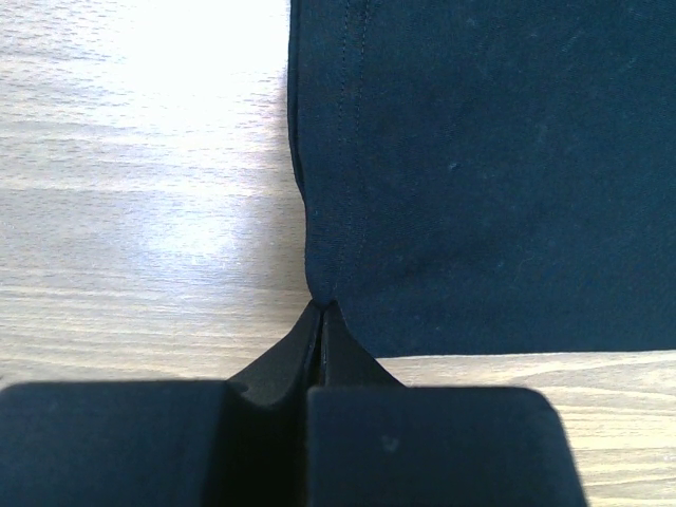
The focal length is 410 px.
The image puts the spot at 351,127 at a depth of 145 millimeters.
Along the camera's viewing axis, the spot at 657,412 is 206 millimeters out.
Of the spot at 327,48 and the spot at 259,293, the one sitting further away is the spot at 259,293.
The spot at 380,78 and the spot at 378,118 are 13 millimeters apart.
The spot at 378,118 has a depth from the camera of 145 millimeters.
Along the camera's viewing axis, the spot at 380,78 is 140 millimeters out.
